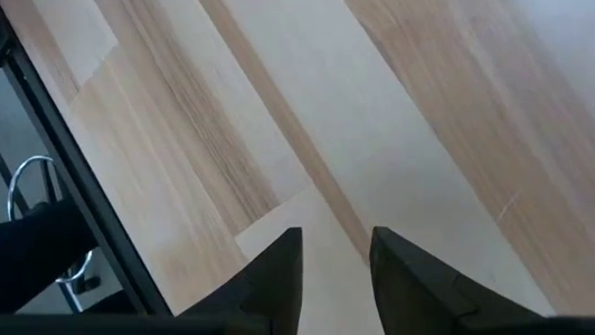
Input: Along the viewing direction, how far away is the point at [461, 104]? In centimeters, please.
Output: Looks like 10.3 cm.
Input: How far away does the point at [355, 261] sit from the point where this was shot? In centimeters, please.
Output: About 12.2 cm.
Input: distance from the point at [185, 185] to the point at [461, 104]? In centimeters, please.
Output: approx 10.9 cm
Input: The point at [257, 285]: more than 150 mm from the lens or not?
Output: nope
